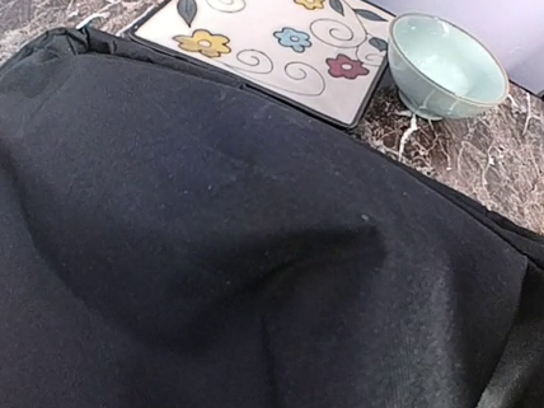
Prompt: Which is nearer to us in this shot, point column 42, row 361 or point column 431, row 94?
Response: Point column 42, row 361.

Prompt: Which is nearer to us in this shot, point column 516, row 169 or point column 42, row 146?
Response: Point column 42, row 146.

Prompt: Which is nearer to us in this shot, point column 158, row 47 or point column 486, row 20?
Response: Point column 158, row 47.

Prompt: Length of the straight line joining point column 486, row 20 and point column 516, row 169? [inches]
Response: 9.3 inches.

